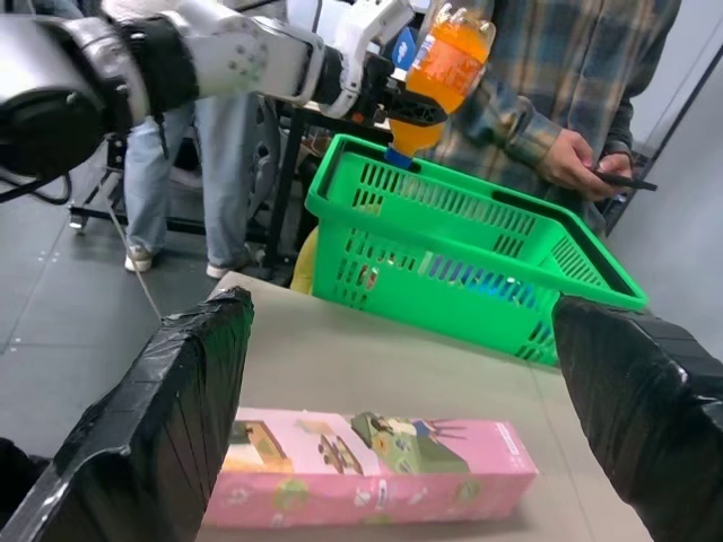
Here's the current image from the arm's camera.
between the spot at (176, 71) and the spot at (542, 159) which is further from camera
A: the spot at (542, 159) B: the spot at (176, 71)
Answer: A: the spot at (542, 159)
The spot at (355, 388) is how far from the camera?
A: 88.0 cm B: 182.1 cm C: 42.5 cm D: 377.0 cm
Answer: C: 42.5 cm
Am I right that the spot at (653, 331) is closer to the camera than the spot at (602, 229), or not?
A: No B: Yes
Answer: B: Yes
